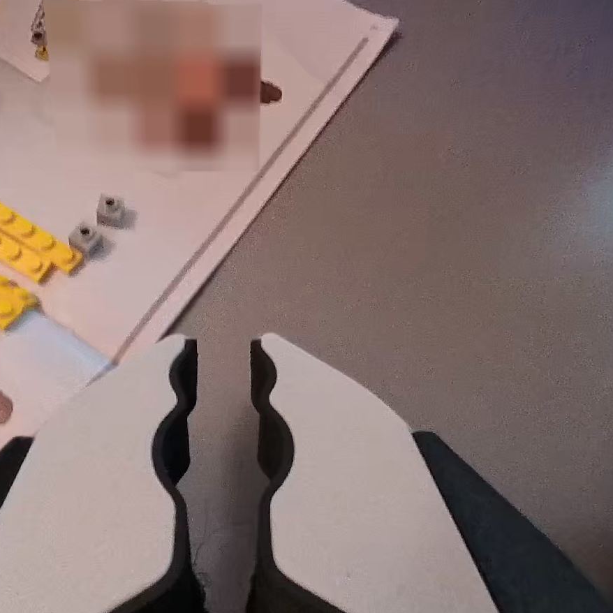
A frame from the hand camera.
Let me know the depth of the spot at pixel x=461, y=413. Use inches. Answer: 7.7 in
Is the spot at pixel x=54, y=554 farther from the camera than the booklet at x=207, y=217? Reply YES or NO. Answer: NO
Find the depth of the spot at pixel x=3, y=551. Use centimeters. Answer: 6.6 cm
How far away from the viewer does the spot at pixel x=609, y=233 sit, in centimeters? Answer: 25.2 cm
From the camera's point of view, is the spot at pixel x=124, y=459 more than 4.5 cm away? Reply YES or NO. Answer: YES
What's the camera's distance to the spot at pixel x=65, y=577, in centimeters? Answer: 6.4 cm
